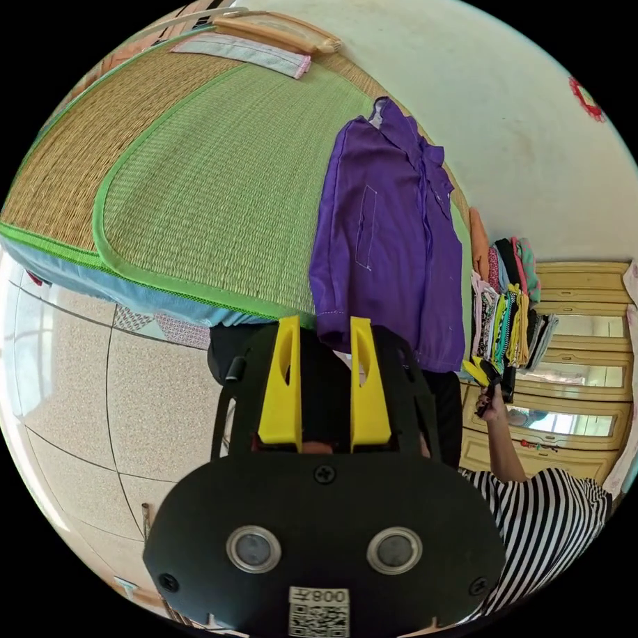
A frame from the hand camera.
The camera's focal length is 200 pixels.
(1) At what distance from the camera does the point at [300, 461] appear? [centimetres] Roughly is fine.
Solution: approx. 5 cm
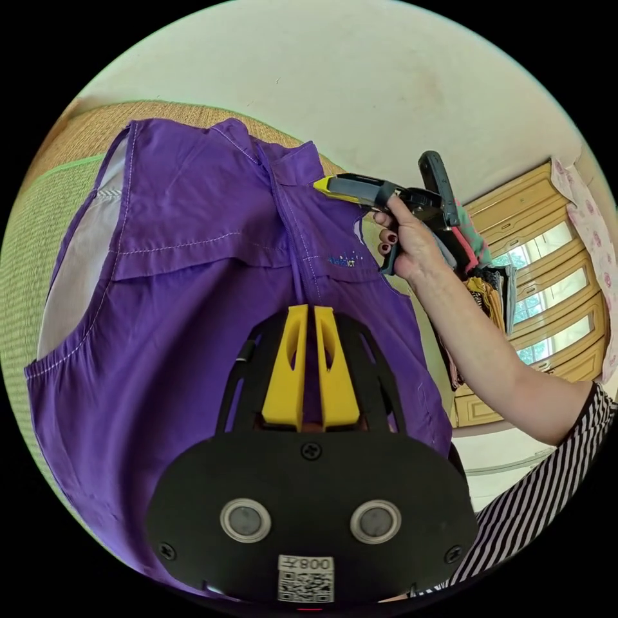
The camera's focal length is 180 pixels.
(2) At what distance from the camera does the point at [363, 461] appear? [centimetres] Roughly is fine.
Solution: approx. 4 cm
